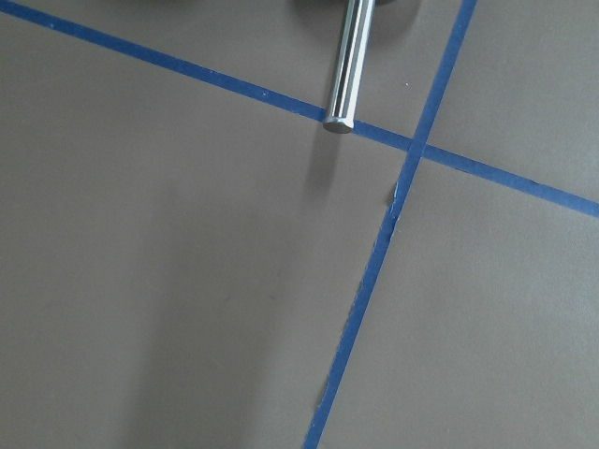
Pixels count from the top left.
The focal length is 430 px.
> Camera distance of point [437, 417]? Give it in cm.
31.2 cm
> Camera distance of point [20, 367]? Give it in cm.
32.3 cm
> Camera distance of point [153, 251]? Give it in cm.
32.1 cm
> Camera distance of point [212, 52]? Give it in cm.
32.1 cm
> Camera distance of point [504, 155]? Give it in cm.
31.3 cm
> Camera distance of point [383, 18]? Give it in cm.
31.7 cm
